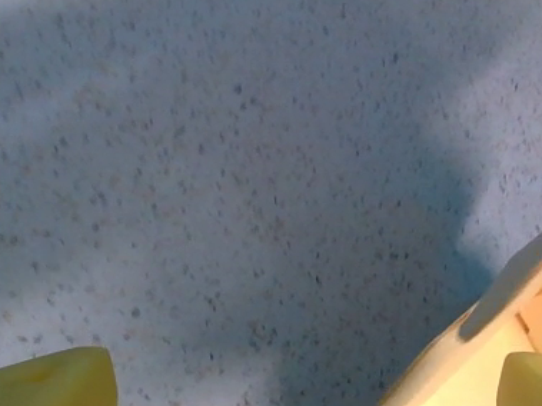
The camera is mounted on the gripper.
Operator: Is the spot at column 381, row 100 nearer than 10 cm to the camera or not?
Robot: Nope
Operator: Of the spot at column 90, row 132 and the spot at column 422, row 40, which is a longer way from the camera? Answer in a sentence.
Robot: That would be the spot at column 422, row 40.
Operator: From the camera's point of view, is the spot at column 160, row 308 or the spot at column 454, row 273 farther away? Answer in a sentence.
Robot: That would be the spot at column 454, row 273.
